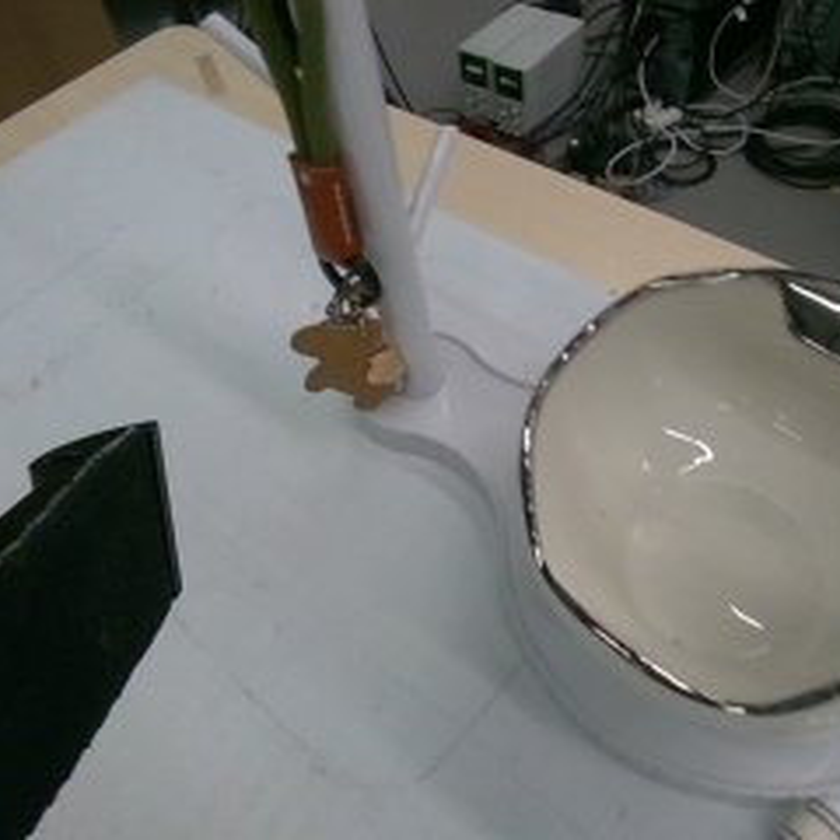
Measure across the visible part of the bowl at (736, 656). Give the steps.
Physical size ≈ 15.7 cm
Edge pixels: (714, 790), (784, 270)
Size in pixels = √((784 − 714)² + (790 − 270)²) = 525 px
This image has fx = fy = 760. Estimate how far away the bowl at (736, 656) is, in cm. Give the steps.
Depth = focal length × physical size ÷ size in pixels = 760 × 15.7 ÷ 525 = 22.7 cm
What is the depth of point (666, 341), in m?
0.246
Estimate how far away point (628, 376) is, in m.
0.251
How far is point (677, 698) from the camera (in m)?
0.196
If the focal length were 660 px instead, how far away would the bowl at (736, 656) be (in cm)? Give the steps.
Depth = focal length × physical size ÷ size in pixels = 660 × 15.7 ÷ 525 = 19.7 cm
